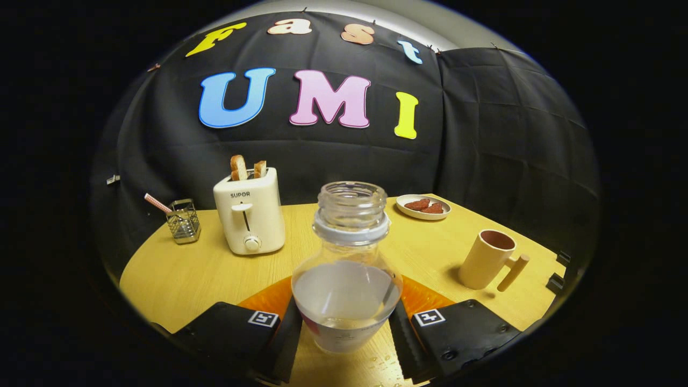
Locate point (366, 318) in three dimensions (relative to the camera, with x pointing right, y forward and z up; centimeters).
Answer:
(0.9, 7.1, -7.0)

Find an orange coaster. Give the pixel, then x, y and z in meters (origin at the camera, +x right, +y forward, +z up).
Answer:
(265, 301), at (-0.051, 0.083, -0.071)

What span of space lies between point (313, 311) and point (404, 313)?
0.050 m

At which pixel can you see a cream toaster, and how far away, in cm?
(250, 215), 27.5 cm

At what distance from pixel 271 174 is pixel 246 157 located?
0.329 m

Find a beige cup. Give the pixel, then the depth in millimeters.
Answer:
(486, 260), 190 millimeters

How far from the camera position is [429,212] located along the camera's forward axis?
526 mm

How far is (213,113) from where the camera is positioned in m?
0.424

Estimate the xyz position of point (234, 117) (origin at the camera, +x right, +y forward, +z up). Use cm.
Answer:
(-41.6, 47.4, 34.7)

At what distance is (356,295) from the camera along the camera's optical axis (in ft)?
0.255

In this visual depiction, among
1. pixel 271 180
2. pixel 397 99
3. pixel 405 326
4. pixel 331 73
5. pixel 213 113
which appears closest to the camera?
pixel 405 326

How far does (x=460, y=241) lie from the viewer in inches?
14.85

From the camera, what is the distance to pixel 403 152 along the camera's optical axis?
2.744 ft

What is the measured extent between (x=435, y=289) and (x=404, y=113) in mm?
880

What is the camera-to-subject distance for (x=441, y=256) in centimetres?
32.1

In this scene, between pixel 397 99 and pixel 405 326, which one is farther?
pixel 397 99

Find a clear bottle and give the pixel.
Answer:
(348, 279)

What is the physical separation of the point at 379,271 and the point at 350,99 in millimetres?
765

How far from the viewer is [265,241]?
1.003 ft

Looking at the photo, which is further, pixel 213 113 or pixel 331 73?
pixel 331 73

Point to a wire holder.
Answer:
[183,220]

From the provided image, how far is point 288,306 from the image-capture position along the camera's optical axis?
0.269ft

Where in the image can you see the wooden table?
(177,274)
